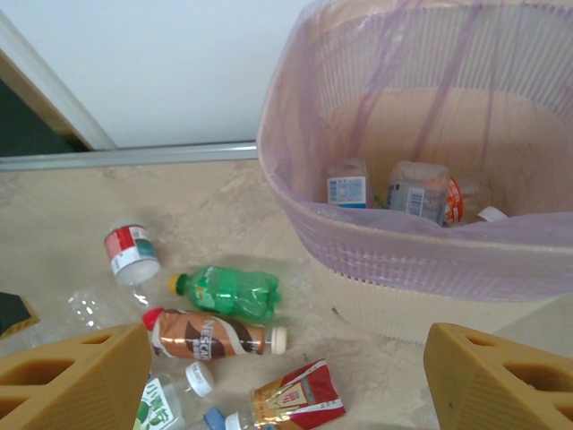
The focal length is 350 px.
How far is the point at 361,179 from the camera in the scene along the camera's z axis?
1.219 feet

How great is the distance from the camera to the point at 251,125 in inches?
27.97

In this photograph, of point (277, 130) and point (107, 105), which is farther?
point (107, 105)

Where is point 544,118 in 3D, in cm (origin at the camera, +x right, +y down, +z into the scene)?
(25.0, -9.0, 33.5)

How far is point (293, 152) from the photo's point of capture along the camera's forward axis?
27.1 cm

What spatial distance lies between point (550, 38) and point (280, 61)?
22.8cm

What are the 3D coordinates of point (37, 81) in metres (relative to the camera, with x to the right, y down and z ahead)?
(-0.477, -0.252, 0.674)

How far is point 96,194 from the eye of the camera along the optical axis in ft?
2.197

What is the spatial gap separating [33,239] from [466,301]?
705 millimetres

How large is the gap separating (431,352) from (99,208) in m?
0.676

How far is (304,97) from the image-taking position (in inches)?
12.00

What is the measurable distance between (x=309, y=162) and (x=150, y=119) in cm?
52.4

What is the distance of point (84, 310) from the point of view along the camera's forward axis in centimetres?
53.7

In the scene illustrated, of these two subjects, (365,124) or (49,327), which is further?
(49,327)

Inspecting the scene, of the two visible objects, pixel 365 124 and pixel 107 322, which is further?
pixel 107 322

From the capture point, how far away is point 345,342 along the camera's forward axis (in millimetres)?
439

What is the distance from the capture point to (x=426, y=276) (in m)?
0.212

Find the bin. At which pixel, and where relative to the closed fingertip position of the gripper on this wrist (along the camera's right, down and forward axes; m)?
(402, 242), offset (0.059, -0.019, 0.085)
